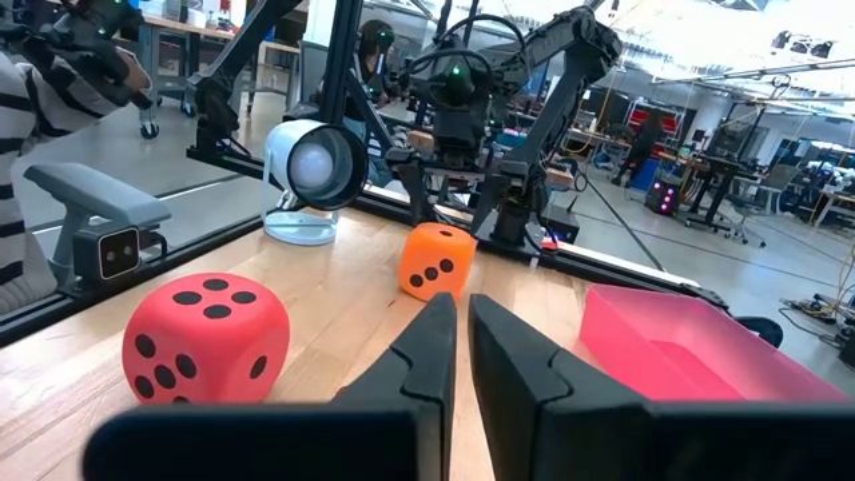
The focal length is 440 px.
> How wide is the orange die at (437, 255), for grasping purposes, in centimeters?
It's about 8.2 cm across.
